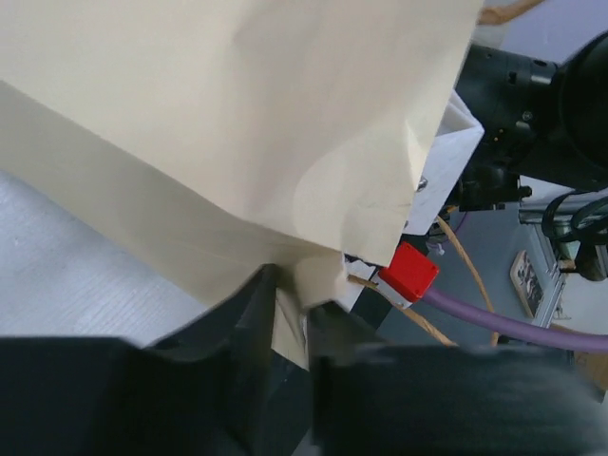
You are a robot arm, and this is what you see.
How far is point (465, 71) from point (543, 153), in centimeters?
Just about 5.7 cm.
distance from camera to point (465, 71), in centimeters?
Somewhere near 16.9 cm.
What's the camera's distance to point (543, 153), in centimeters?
Point (543, 153) sits about 18.1 cm away.
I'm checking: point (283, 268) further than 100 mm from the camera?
Yep.
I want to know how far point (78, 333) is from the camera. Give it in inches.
It's roughly 11.0 in from the lens.
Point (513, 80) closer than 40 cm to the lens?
Yep.
